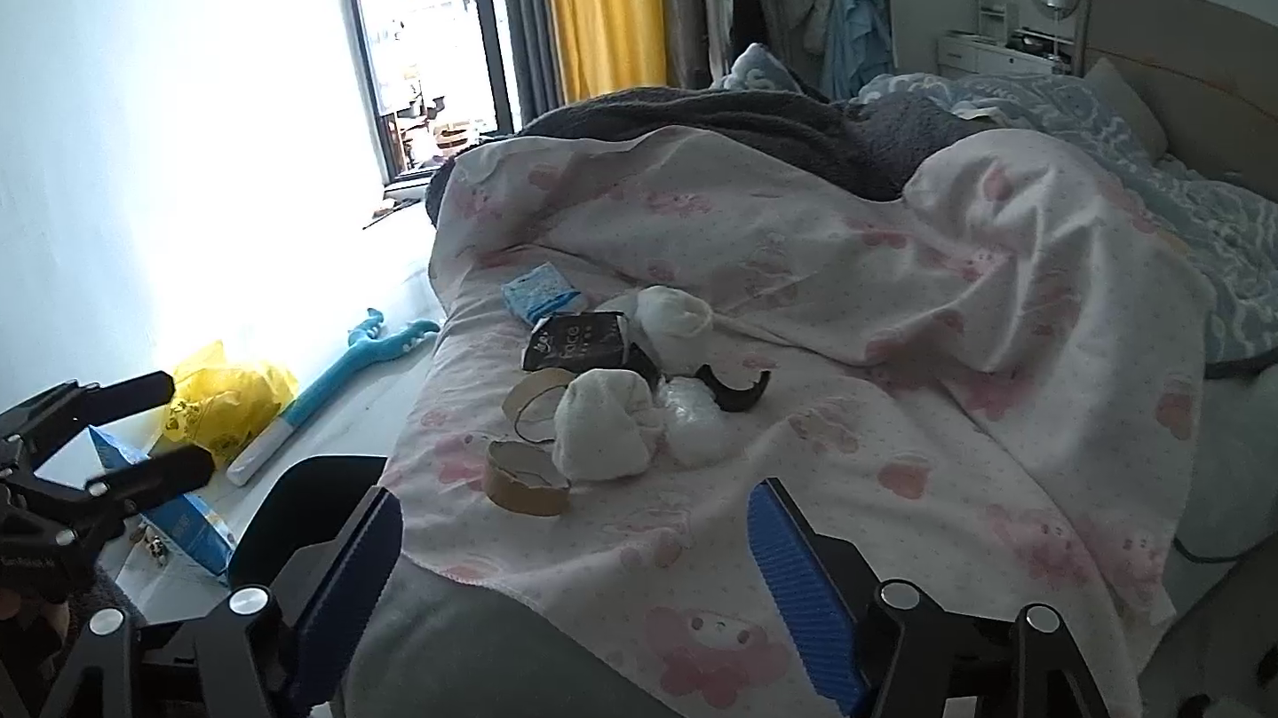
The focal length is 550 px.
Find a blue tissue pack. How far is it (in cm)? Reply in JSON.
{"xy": [532, 297], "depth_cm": 47.1}
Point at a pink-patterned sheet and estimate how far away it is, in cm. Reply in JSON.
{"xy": [981, 349], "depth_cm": 29.3}
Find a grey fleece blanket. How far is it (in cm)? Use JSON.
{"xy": [868, 149], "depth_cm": 44.7}
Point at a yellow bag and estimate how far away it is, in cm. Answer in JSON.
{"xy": [221, 406], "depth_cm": 98.4}
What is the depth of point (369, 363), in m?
1.28
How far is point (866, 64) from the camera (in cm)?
173.1
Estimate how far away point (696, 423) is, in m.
0.30
